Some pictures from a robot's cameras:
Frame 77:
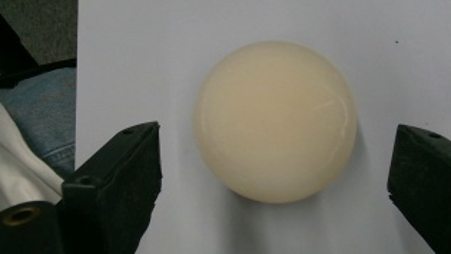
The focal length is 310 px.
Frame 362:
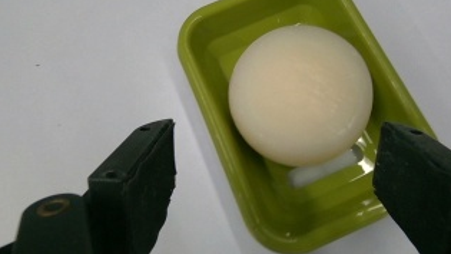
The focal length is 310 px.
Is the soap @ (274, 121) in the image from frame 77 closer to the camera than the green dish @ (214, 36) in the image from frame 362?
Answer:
yes
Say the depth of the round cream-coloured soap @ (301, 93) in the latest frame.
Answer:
approximately 0.136 meters
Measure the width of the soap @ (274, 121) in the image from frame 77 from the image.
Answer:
approximately 0.061 meters
